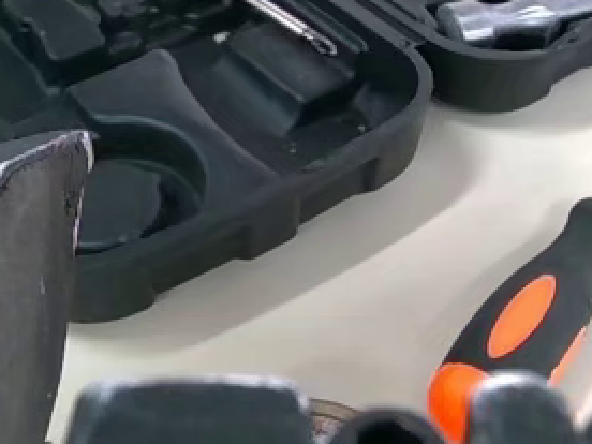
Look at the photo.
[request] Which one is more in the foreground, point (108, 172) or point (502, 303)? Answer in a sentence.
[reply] Point (502, 303) is closer to the camera.
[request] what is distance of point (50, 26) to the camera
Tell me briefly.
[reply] Looks like 29.3 centimeters.
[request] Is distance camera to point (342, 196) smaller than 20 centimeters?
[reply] No
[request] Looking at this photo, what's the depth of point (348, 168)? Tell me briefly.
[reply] Close to 23.5 centimeters.
